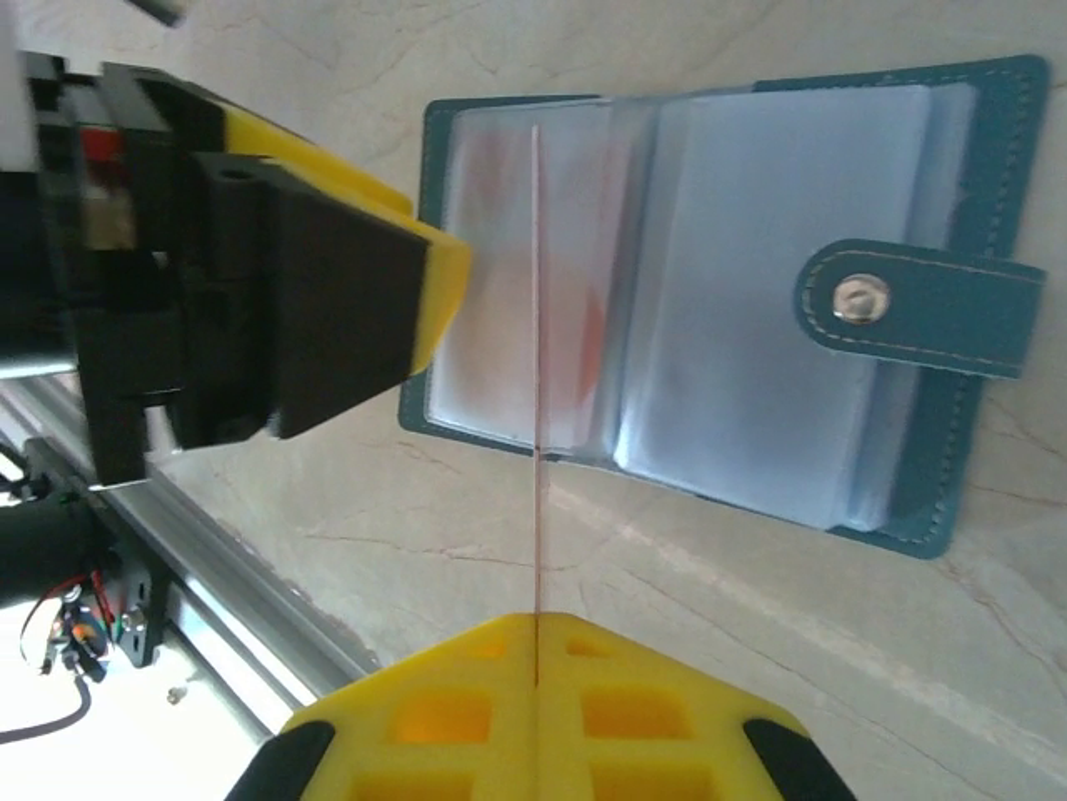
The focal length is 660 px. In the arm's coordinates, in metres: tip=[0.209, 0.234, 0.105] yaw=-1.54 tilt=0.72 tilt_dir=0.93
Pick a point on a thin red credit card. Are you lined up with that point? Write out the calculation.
Thin red credit card: pixel (537, 334)
Spot straight below the gripper: (743, 522)
Error right in the image ~ -0.054 m
Error up in the image ~ 0.052 m
Image right, in the arm's axes = (cos(yaw), sin(yaw)) = (cos(-1.54), sin(-1.54)) = (0.031, -1.000)
Image up, in the arm's axes = (-sin(yaw), cos(yaw)) = (1.000, 0.031)
Move = error right * image right + error up * image up = -0.054 * (0.031, -1.000) + 0.052 * (1.000, 0.031) = (0.050, 0.056) m
New position = tip + move = (0.209, 0.234) + (0.050, 0.056) = (0.259, 0.290) m
Length of the move = sqrt(0.050**2 + 0.056**2) = 0.075 m
Lined up (within 0.02 m)? 0.075 >= 0.02, so no
